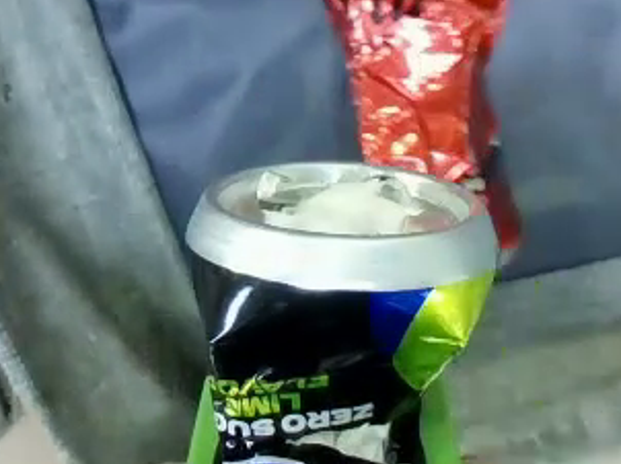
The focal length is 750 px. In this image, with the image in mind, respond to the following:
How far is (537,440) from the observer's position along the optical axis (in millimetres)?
211

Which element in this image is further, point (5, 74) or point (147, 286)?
point (147, 286)

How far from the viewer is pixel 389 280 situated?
100mm

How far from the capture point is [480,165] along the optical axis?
0.699 feet

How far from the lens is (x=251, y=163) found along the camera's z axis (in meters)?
0.264

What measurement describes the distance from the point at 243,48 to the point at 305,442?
17.3cm

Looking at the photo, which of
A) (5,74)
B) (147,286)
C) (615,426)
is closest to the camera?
(615,426)

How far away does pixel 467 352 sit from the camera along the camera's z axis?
272 millimetres

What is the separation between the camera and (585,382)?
0.752 ft

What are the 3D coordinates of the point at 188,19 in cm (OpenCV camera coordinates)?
(-4.2, -7.4, 25.0)

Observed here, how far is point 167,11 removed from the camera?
0.820ft

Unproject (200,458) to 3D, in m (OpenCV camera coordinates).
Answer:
(-0.018, 0.038, 0.119)

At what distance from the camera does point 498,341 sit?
0.884 ft

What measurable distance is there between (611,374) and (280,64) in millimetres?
152

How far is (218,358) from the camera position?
0.346ft

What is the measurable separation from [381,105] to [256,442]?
12.5cm

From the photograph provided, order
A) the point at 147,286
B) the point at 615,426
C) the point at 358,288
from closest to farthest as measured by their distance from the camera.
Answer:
the point at 358,288
the point at 615,426
the point at 147,286

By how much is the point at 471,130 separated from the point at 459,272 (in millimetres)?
115

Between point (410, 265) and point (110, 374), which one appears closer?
point (410, 265)

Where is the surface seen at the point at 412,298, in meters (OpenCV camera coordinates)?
(0.014, 0.009, 0.103)

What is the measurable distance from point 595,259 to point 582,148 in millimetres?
42

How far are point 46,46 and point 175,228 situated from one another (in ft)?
0.272

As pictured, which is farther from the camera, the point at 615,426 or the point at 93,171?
the point at 93,171
